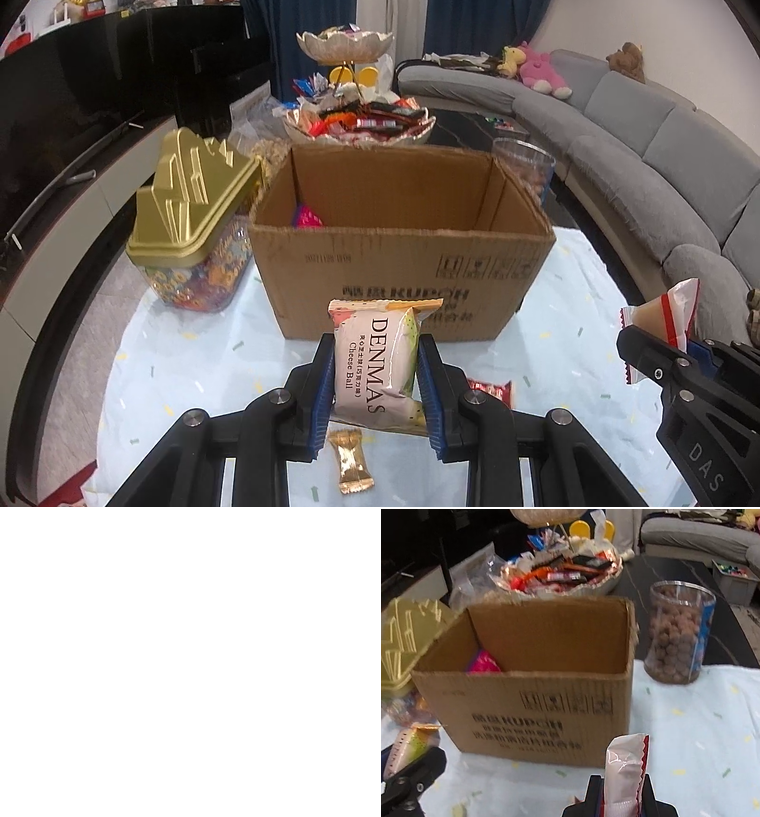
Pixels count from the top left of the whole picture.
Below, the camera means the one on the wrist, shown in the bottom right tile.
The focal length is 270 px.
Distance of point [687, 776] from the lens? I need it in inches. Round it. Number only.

11

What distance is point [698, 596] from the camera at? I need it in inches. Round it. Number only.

15

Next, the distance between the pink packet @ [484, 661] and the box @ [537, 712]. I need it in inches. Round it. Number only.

7

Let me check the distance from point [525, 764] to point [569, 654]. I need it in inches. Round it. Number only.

6

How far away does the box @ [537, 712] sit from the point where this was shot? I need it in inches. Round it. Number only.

10

